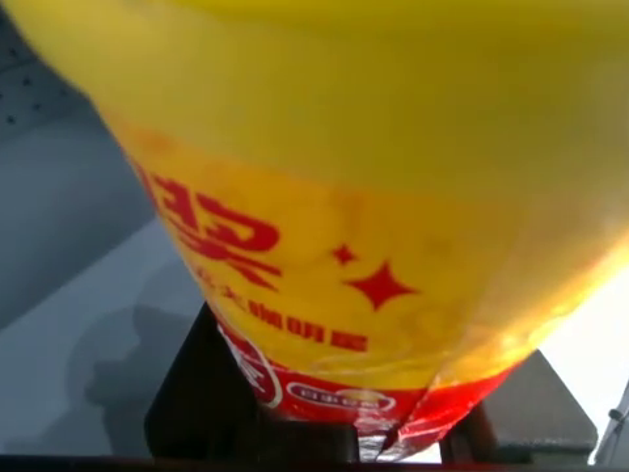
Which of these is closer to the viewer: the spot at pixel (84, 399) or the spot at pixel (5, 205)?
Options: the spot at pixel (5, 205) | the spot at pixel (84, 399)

the spot at pixel (84, 399)

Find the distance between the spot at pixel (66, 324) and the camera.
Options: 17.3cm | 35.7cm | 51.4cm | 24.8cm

24.8cm

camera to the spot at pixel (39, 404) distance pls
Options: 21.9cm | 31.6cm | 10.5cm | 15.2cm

21.9cm

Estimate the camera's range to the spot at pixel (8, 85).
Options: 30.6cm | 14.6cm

30.6cm

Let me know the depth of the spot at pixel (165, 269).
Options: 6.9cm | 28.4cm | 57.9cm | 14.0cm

28.4cm

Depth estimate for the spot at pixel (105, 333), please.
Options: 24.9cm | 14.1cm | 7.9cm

24.9cm

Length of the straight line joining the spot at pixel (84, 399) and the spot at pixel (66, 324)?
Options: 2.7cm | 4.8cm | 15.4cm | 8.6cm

4.8cm

